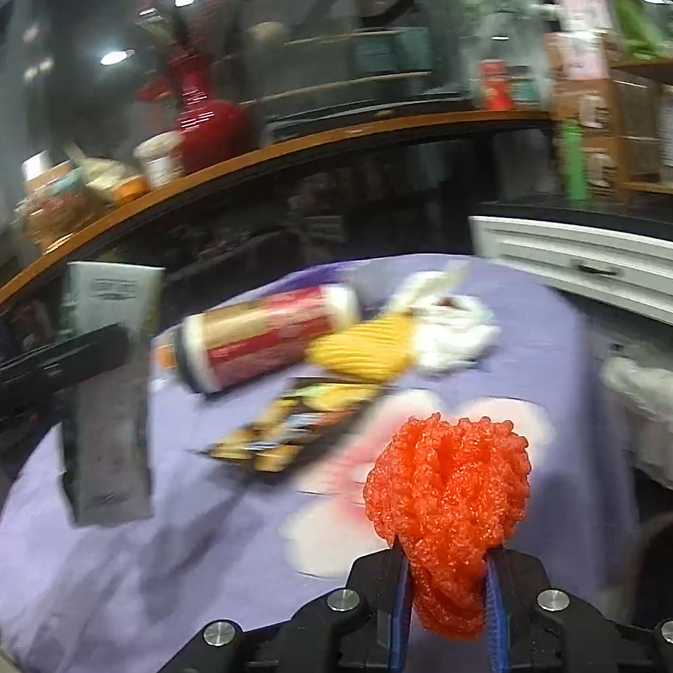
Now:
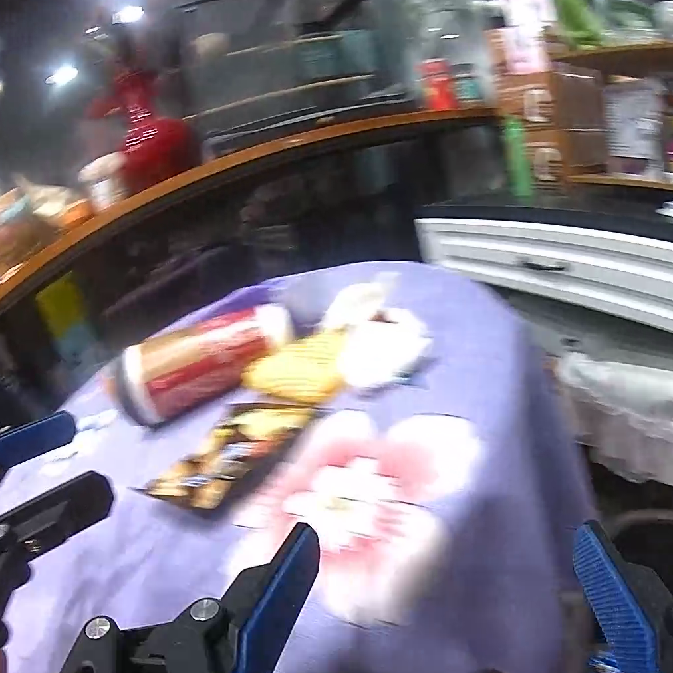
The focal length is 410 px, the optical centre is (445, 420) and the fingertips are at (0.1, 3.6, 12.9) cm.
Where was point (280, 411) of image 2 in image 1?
[346, 386]
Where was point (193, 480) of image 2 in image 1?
[257, 445]
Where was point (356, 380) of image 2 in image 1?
[424, 361]
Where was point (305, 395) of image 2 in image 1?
[371, 372]
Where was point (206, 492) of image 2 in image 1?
[271, 456]
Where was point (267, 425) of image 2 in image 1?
[332, 397]
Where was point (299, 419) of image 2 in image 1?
[366, 393]
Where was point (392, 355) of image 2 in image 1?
[460, 339]
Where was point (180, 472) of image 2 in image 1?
[242, 438]
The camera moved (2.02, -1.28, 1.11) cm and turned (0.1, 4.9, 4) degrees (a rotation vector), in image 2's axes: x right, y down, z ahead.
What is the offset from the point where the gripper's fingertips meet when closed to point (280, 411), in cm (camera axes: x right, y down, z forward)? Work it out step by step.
Match in image 1: (346, 386)
Lens distortion: too large to triangulate
Depth by eye ≈ 29.2 cm
Right of the camera ≈ -12.5 cm
Down from the camera ≈ -0.6 cm
Offset = (right, down, depth) - fingertips = (-12.5, -0.6, 29.2) - (0.1, 3.6, 12.9) = (-12.6, -4.2, 16.3) cm
Is that point where the fingertips would close? no
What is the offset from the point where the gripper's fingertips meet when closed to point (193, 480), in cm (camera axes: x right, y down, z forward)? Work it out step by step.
Match in image 1: (257, 445)
Lens distortion: too large to triangulate
Depth by eye ≈ 22.9 cm
Right of the camera ≈ -16.5 cm
Down from the camera ≈ 3.9 cm
Offset = (right, down, depth) - fingertips = (-16.5, 3.9, 22.9) - (0.1, 3.6, 12.9) = (-16.6, 0.3, 10.0) cm
Is that point where the fingertips would close? no
